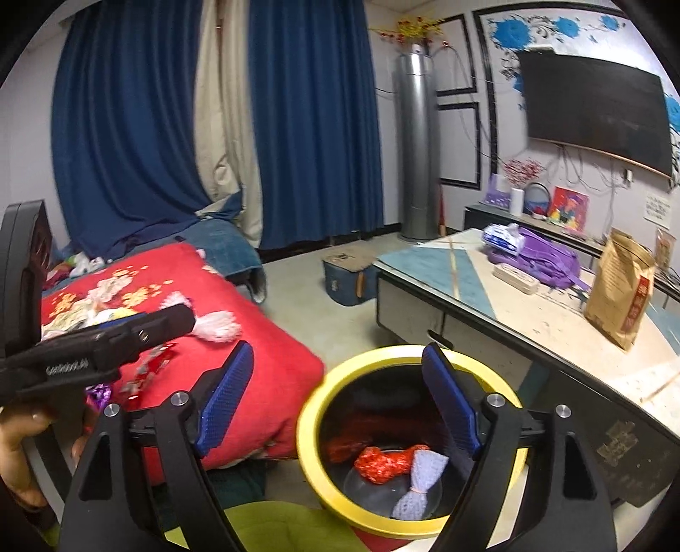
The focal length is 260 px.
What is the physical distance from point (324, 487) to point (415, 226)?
7.640 ft

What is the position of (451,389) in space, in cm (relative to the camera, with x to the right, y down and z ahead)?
(4.2, 4.1, 8.4)

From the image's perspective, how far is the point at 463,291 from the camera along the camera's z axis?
0.67m

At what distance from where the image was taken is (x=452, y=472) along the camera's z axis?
32.1cm

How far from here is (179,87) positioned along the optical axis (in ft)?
3.83

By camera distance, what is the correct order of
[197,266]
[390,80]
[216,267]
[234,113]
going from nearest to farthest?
[197,266], [216,267], [234,113], [390,80]

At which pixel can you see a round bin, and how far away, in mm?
[406,442], 412 mm

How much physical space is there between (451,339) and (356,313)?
0.73 metres

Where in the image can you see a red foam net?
(383, 463)

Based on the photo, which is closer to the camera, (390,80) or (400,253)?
(400,253)

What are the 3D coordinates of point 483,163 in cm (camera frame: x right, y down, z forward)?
(124.1, -98.6, 181.8)

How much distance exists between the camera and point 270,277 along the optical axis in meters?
1.83

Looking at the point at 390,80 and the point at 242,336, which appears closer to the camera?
the point at 242,336

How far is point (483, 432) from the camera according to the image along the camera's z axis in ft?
0.21

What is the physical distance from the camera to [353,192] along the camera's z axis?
218.8cm

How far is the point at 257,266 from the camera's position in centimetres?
108.1

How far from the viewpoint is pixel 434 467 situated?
34.6cm

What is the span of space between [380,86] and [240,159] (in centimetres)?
147.3

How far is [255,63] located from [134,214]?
138.7 cm
